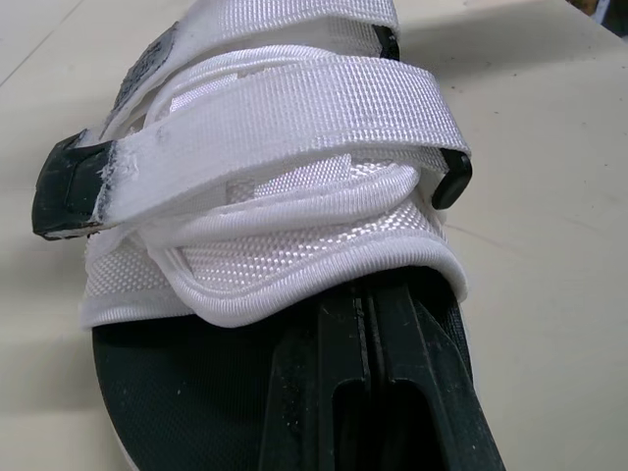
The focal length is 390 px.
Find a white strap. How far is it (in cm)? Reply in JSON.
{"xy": [292, 115], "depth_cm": 7.4}
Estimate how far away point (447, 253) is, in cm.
7.6
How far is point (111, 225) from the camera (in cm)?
7.9
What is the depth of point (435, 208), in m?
0.09
